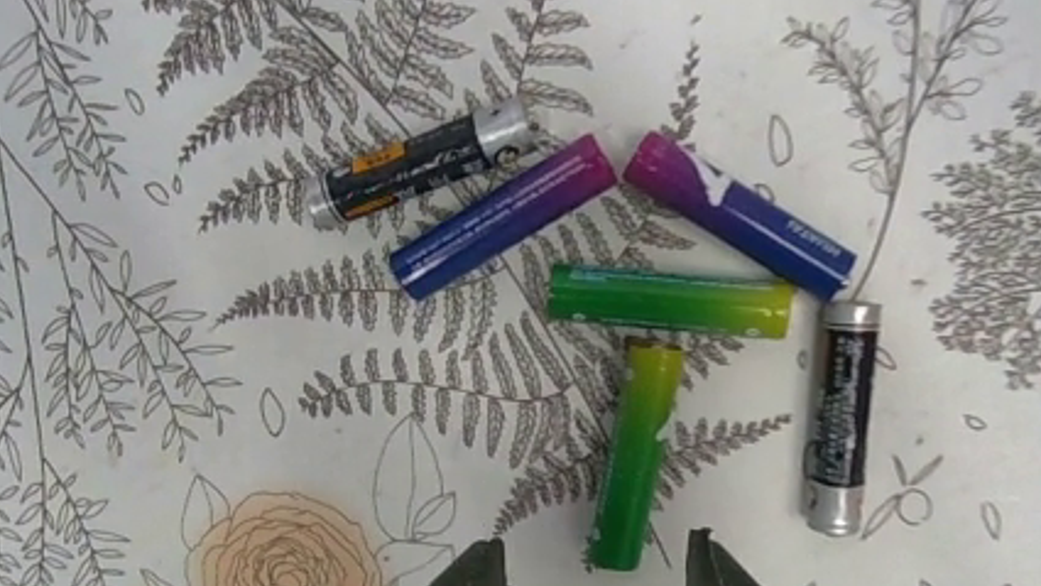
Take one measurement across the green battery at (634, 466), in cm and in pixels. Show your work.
Actual size ≈ 4.3 cm
Edges: (614, 570), (658, 344)
Size in the image = √((658 - 614)² + (570 - 344)²) = 230 px
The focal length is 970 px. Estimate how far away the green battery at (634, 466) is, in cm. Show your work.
Depth = focal length × actual size / size in the image = 970 × 4.3 / 230 = 18.1 cm
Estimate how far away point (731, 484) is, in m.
0.18
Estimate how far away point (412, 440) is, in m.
0.19
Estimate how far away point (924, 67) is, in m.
0.17
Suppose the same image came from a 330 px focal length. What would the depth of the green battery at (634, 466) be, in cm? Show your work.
Depth = focal length × actual size / size in the image = 330 × 4.3 / 230 = 6.2 cm
